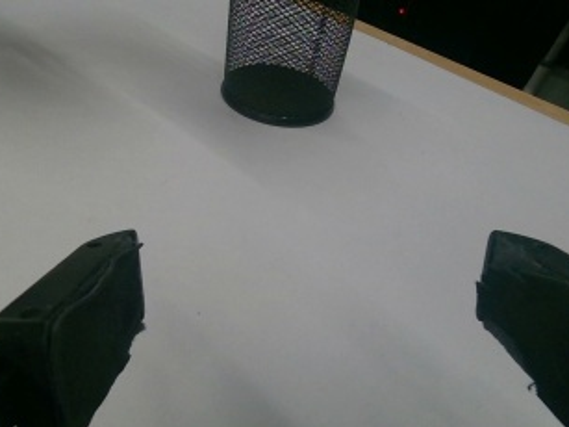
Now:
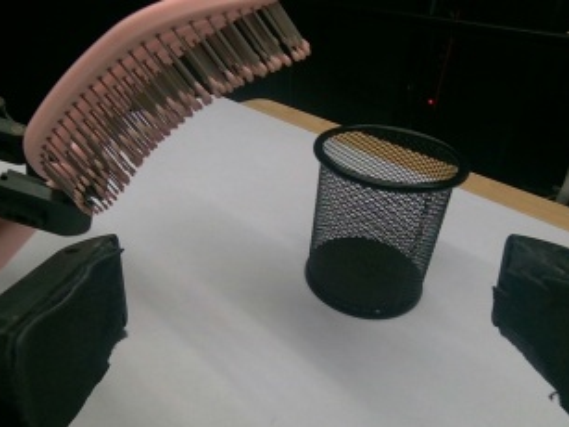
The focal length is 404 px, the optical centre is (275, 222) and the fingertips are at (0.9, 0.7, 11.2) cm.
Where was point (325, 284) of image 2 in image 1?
[240, 95]
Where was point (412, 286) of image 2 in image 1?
[324, 99]
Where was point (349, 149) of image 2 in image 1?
out of view
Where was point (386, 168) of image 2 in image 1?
out of view
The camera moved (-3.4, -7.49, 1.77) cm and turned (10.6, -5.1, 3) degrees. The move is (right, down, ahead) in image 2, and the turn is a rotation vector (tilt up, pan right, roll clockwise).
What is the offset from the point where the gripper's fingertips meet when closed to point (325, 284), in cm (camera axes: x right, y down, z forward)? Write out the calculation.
Same point in image 1: (240, 95)
Lens distortion: small
With the camera's turn undone = (240, 95) rotated by (-10.6, 5.1, -3) degrees = (272, 175)
Parallax in y = 175 - 284 = -109 px
Pixels from centre = 175 - 222 = -47 px
Depth = (focal length * move down - pixels from centre * move ahead) / parallax = (404 * (-7.49) - (-47) * 1.77) / (-109) = (-3025.96 - (-83.19)) / (-109) = -2942.77 / (-109) = 27.0 cm
Right of the camera = (x - centre x) * depth / focal length = (325 - 275) * 27.0 / 404 = 3.3 cm
Down from the camera = (y - centre y) * depth / focal length = (284 - 222) * 27.0 / 404 = 4.1 cm
Offset = (right, down, depth) - fingertips = (3.3, 4.1, 27.0) - (0.9, 0.7, 11.2) = (2.4, 3.4, 15.8) cm
Would closing now pinch that exact spot? no
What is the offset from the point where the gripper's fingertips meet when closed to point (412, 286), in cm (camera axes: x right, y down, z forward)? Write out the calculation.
Same point in image 1: (324, 99)
Lens distortion: small
With the camera's turn undone = (324, 99) rotated by (-10.6, 5.1, -3) degrees = (354, 173)
Parallax in y = 173 - 286 = -113 px
Pixels from centre = 173 - 222 = -49 px
Depth = (focal length * move down - pixels from centre * move ahead) / parallax = (404 * (-7.49) - (-49) * 1.77) / (-113) = (-3025.96 - (-86.73)) / (-113) = -2939.23 / (-113) = 26.0 cm
Right of the camera = (x - centre x) * depth / focal length = (412 - 275) * 26.0 / 404 = 8.8 cm
Down from the camera = (y - centre y) * depth / focal length = (286 - 222) * 26.0 / 404 = 4.1 cm
Offset = (right, down, depth) - fingertips = (8.8, 4.1, 26.0) - (0.9, 0.7, 11.2) = (7.9, 3.4, 14.8) cm
Would closing now pinch that exact spot? no
